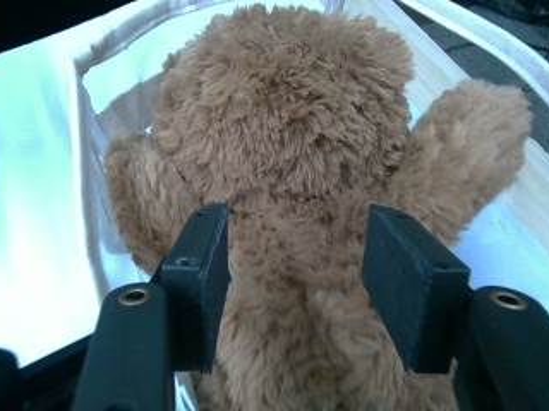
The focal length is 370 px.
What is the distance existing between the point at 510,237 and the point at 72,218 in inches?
15.10

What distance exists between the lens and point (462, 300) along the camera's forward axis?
2.85 inches

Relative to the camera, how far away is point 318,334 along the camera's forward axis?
0.137 m

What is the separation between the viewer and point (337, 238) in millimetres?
149

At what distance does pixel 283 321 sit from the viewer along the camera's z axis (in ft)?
0.457

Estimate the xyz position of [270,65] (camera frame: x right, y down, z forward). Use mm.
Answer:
(-2, -56, 148)

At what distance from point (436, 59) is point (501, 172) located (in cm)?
32.4

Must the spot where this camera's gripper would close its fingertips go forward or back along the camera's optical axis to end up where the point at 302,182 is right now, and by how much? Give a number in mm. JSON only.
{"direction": "forward", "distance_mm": 39}

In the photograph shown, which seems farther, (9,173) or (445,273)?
(9,173)

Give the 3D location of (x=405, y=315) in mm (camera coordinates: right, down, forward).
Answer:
(27, 23, 79)

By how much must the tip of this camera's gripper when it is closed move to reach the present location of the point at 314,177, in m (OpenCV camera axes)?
(0.012, -0.020, 0.039)

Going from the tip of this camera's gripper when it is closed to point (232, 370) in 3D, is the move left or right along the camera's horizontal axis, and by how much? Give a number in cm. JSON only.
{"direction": "left", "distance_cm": 2.0}

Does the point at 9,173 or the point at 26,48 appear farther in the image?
the point at 26,48

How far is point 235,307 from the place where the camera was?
0.468 ft

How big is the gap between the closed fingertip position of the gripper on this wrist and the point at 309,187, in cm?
4.4

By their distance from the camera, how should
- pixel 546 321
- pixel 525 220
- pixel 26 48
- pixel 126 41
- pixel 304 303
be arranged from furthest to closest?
1. pixel 26 48
2. pixel 525 220
3. pixel 126 41
4. pixel 304 303
5. pixel 546 321

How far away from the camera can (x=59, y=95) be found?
393 millimetres

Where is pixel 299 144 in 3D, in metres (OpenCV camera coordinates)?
(0.010, -0.024, 0.148)

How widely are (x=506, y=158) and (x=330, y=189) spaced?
0.078m

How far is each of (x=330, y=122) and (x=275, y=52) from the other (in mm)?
36

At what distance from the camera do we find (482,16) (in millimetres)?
1431

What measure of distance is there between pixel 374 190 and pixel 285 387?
0.292 ft

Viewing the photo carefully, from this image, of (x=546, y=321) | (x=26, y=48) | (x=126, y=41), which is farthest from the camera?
(x=26, y=48)

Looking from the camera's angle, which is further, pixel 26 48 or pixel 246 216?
pixel 26 48

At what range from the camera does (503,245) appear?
316 millimetres

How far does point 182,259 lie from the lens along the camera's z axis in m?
0.075

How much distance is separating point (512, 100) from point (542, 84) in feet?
0.042
